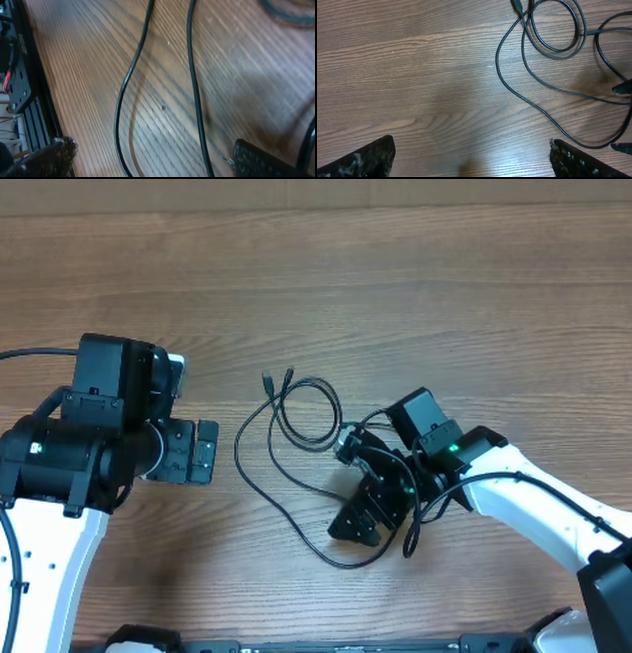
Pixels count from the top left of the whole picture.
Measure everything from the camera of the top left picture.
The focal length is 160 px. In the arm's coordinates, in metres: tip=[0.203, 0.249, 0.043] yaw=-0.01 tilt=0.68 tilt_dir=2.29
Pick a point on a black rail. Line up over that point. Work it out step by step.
Black rail: at (40, 76)
Spot straight below the gripper: (185, 129)
Gap right in the image ≈ -0.256 m
Gap up in the image ≈ 0.063 m
Image right, in the arm's axes = (cos(yaw), sin(yaw)) = (cos(-0.01), sin(-0.01)) = (1.000, -0.010)
Image up, in the arm's axes = (-sin(yaw), cos(yaw)) = (0.010, 1.000)
Move = gap right · image right + gap up · image up = -0.256 · (1.000, -0.010) + 0.063 · (0.010, 1.000) = (-0.255, 0.066) m
Goal = tip + move = (0.203, 0.249) + (-0.255, 0.066) = (-0.052, 0.315) m
Length of the move = √((-0.255)² + 0.066²) = 0.263 m
Already lined up (within 0.02 m)? 0.263 ≥ 0.02, so no
